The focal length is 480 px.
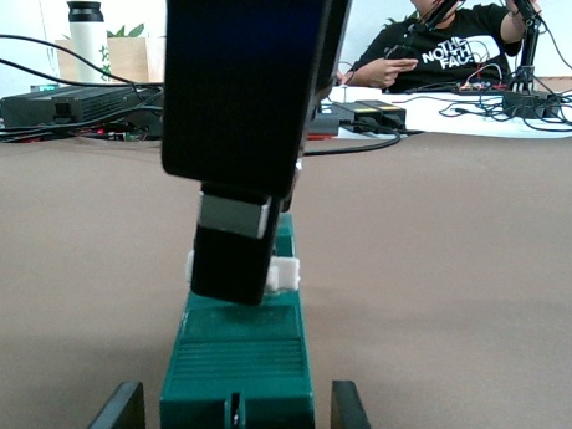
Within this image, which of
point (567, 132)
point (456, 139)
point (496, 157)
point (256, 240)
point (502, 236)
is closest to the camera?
point (256, 240)

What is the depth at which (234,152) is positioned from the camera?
0.395ft

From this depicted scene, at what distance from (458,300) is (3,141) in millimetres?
642

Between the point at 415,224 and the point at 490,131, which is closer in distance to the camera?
the point at 415,224

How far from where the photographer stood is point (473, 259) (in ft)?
0.93

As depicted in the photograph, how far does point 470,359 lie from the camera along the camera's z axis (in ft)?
0.63

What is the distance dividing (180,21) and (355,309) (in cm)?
15.9

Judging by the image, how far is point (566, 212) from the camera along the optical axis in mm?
360

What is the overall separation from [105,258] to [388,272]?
0.17 meters

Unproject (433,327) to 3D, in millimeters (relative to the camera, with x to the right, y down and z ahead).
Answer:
(66, 51, 214)

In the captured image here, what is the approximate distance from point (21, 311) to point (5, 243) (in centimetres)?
10.3

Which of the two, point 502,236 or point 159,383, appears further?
point 502,236

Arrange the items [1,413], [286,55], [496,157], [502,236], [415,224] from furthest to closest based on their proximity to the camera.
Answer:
[496,157] → [415,224] → [502,236] → [1,413] → [286,55]

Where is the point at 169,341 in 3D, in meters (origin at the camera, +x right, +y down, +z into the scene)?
(-0.050, 0.055, 0.205)

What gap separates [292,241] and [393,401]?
0.230 ft

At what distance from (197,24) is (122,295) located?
171mm

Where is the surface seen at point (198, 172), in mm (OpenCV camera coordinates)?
(-23, -11, 124)

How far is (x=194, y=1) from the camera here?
0.11 metres

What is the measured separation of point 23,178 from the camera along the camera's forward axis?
46.8 centimetres

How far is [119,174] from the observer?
0.48 meters

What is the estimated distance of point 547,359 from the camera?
0.19m

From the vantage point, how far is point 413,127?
0.77m

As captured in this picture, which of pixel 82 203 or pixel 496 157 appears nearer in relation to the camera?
pixel 82 203
